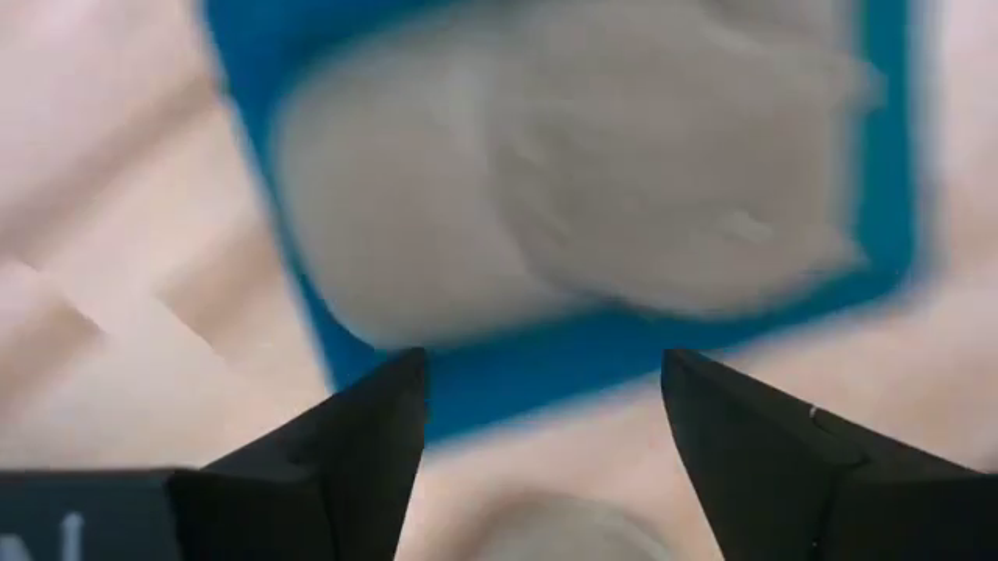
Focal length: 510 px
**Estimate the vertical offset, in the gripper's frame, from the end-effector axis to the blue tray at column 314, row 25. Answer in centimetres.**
Up 8.6 centimetres

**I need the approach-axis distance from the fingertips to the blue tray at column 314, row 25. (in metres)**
0.135 metres

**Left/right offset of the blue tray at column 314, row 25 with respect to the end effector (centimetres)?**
Left 8.9 centimetres

